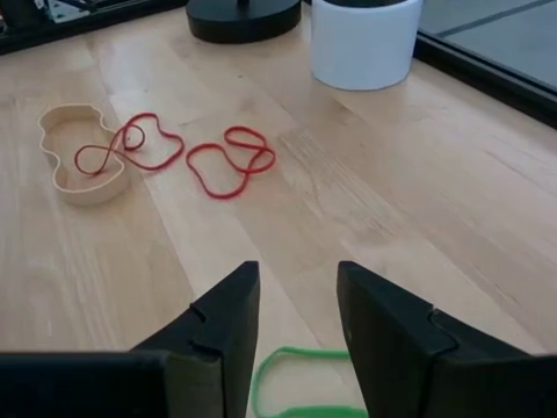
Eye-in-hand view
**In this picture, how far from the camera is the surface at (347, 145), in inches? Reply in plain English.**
Along the camera's viewing axis, the surface at (347, 145) is 12.1 inches out.

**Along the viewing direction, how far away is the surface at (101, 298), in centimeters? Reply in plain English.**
The distance between the lens and the surface at (101, 298) is 22.0 centimeters.

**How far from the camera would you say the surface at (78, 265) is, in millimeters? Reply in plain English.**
Relative to the camera, the surface at (78, 265) sits at a depth of 238 millimeters.

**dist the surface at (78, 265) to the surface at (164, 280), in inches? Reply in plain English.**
In the real scene, the surface at (78, 265) and the surface at (164, 280) are separated by 2.4 inches, point to point.

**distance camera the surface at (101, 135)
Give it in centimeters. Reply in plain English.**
Relative to the camera, the surface at (101, 135) sits at a depth of 34.1 centimeters.

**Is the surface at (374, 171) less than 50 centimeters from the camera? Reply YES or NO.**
YES

